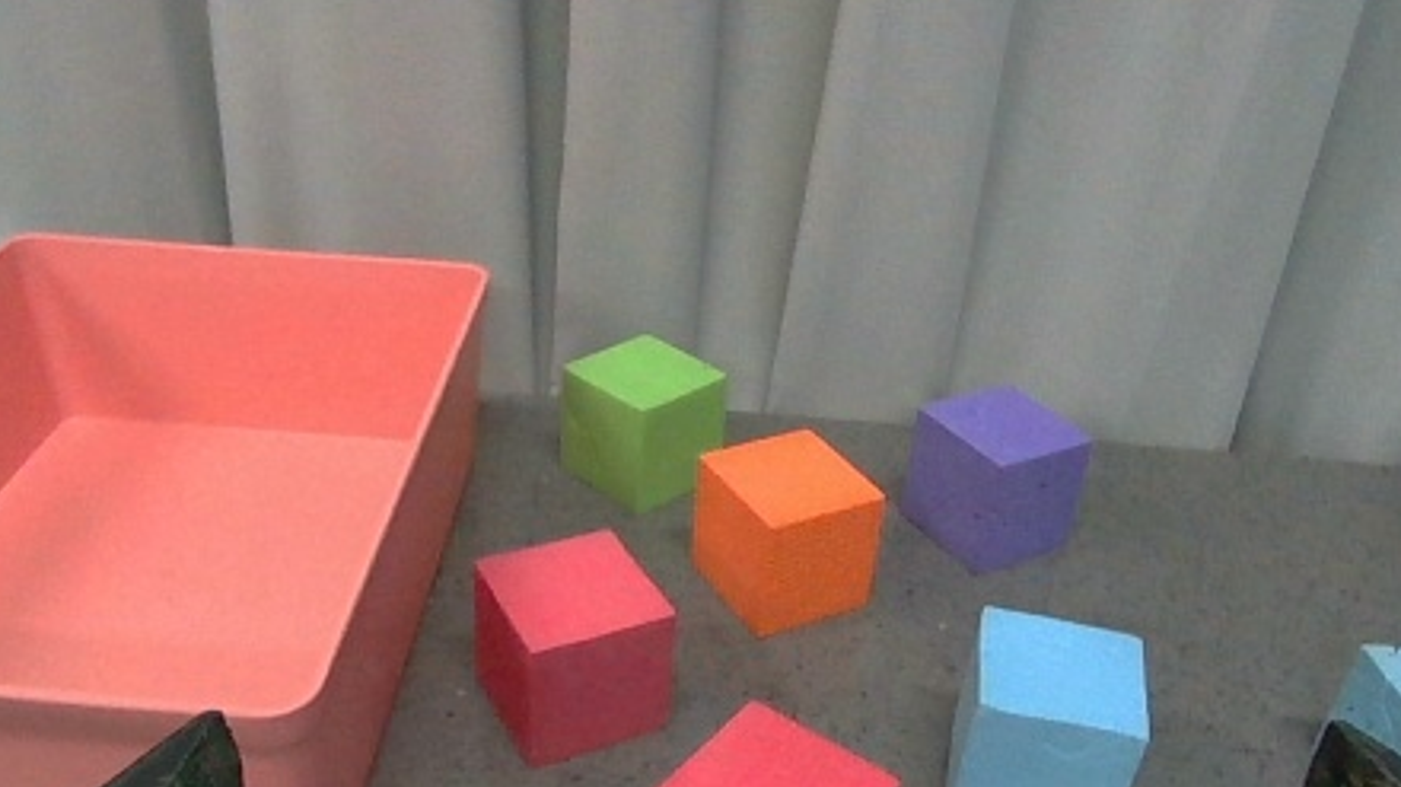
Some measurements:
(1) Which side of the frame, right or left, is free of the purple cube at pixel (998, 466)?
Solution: Left
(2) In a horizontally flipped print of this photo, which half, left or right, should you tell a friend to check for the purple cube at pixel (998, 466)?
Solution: Left
